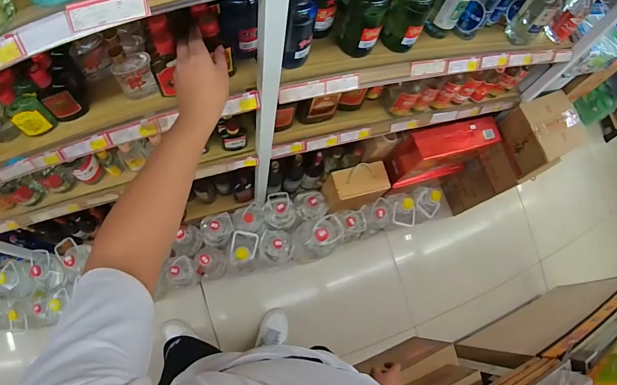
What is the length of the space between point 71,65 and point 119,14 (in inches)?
11.60

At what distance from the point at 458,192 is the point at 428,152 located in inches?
22.41

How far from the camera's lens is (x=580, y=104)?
199.6cm

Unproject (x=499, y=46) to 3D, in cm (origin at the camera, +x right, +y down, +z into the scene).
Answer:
(47.4, -34.5, 79.3)

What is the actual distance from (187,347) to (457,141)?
102.0 centimetres

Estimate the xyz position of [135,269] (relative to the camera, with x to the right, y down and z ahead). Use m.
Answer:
(-0.188, 0.085, 0.381)

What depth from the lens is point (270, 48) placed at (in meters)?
0.511

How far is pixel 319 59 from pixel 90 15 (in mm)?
437

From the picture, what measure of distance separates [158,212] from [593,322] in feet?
4.134

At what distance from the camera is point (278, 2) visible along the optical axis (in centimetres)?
42.4

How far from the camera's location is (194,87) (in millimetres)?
472

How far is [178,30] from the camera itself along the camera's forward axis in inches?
21.19

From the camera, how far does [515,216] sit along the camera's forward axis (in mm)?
1856

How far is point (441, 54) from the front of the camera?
747 millimetres

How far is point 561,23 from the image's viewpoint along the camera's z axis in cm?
77.8

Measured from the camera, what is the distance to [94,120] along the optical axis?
1.939 ft

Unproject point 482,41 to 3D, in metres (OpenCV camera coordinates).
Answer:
(0.421, -0.351, 0.785)
